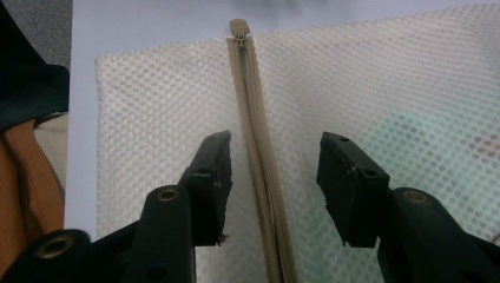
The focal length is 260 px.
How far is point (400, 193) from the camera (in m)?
0.069
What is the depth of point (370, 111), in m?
0.145
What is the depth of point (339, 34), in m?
0.161
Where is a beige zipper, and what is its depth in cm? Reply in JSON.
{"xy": [260, 171], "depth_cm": 12.7}
